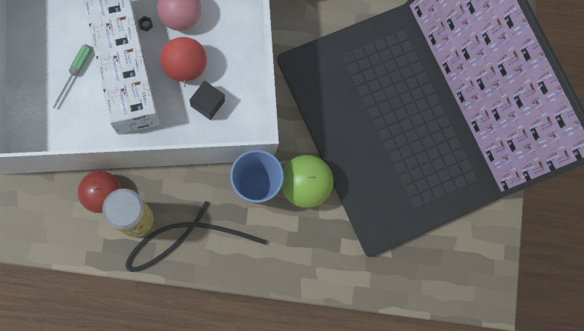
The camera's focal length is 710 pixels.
Q: Camera-to-cube located at <207, 100> range (metres)?
A: 1.043 metres
Q: What distance is the ball located at <179, 8> from the camera at (metres)?
A: 1.038 metres
Q: Can you tell how far the laptop located at <437, 110> is from the camera (metres)?
A: 1.102 metres
Q: Which object lies further away from the lens, pixel <549, 187> or pixel <321, 111>?
A: pixel <549, 187>
